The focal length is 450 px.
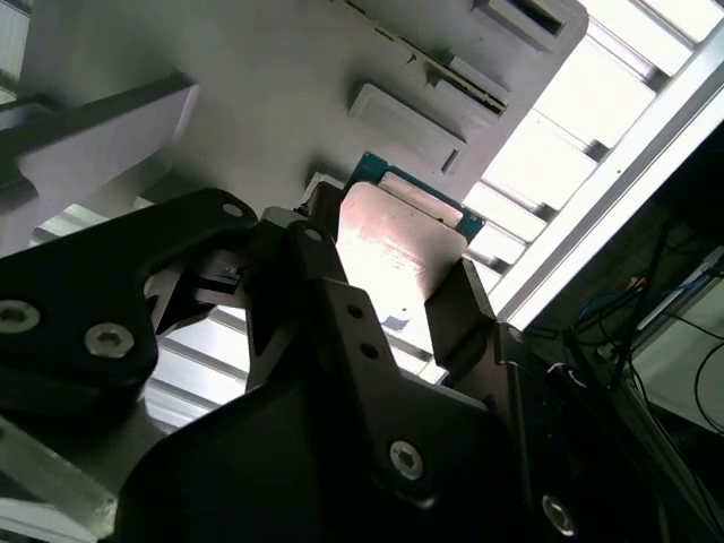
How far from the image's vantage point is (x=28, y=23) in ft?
0.670

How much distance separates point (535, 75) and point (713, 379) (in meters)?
1.421

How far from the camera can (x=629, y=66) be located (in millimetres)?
208

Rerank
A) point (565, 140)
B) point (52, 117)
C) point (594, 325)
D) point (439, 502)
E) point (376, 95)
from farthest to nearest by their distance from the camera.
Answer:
1. point (594, 325)
2. point (565, 140)
3. point (376, 95)
4. point (52, 117)
5. point (439, 502)

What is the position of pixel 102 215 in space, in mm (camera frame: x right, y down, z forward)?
(-143, -29, 247)

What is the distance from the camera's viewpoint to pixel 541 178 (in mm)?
236

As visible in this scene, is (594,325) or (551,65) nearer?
(551,65)

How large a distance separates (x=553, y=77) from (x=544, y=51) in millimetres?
19

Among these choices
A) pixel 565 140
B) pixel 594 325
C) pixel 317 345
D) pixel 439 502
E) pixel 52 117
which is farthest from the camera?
pixel 594 325

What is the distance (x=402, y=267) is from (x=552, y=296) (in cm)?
16.1

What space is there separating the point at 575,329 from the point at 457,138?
113.5 cm

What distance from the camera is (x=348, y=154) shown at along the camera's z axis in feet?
0.741

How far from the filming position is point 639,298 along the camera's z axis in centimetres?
105.4

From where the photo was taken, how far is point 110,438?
0.206 ft

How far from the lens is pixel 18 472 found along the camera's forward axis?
0.191 feet

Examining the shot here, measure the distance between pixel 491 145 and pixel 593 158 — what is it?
5.7 centimetres

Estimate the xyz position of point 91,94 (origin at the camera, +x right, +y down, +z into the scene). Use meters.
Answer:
(-0.130, -0.084, 0.214)

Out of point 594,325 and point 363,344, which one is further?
point 594,325

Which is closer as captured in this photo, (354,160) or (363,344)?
(363,344)

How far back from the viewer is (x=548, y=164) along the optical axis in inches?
9.15

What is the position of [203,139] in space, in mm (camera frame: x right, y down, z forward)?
(-79, -64, 223)

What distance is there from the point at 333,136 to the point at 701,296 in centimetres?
121.7

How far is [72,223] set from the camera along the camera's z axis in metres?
0.256
